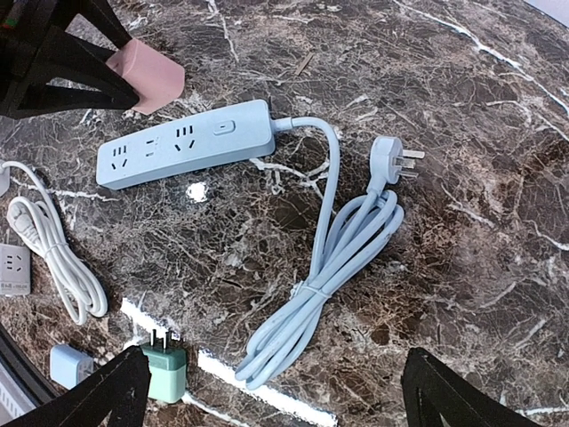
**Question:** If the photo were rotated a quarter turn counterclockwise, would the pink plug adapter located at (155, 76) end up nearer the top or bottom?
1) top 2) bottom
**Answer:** 2

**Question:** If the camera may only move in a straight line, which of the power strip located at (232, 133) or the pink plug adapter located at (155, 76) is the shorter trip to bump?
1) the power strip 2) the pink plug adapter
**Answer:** 2

